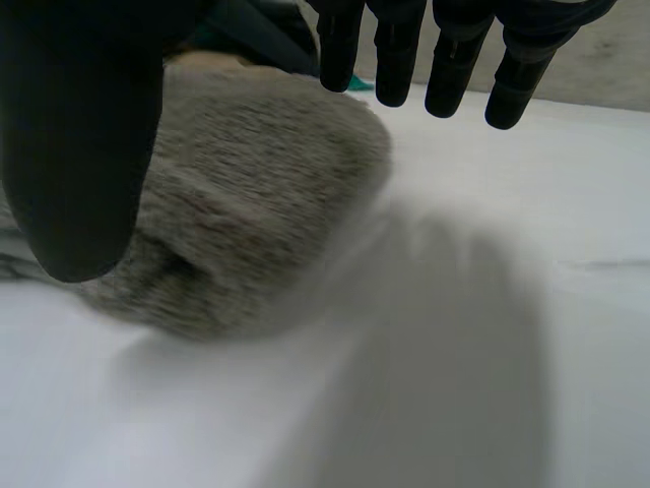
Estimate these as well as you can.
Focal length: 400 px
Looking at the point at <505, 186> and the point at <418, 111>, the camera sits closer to the point at <505, 186>.
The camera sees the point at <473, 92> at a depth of 0.641 m.
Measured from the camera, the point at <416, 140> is 0.344 m away.
